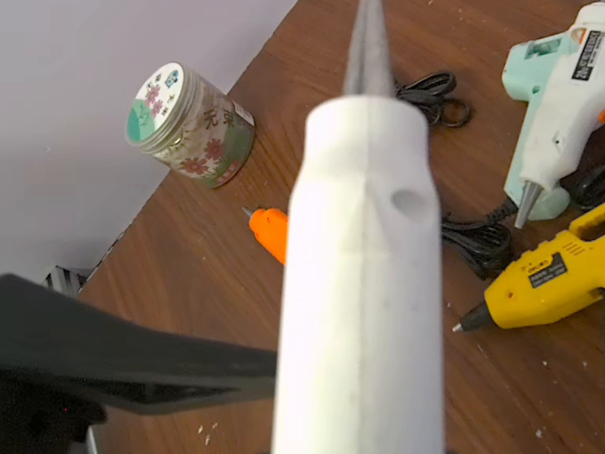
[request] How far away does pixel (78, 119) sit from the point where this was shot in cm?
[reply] 58.2 centimeters
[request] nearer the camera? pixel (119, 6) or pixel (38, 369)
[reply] pixel (38, 369)
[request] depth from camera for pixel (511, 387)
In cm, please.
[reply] 29.4 centimeters
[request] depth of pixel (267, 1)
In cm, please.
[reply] 60.5 centimeters
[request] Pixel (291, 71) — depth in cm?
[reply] 52.5 centimeters
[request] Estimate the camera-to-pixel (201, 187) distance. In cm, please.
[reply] 54.9 centimeters
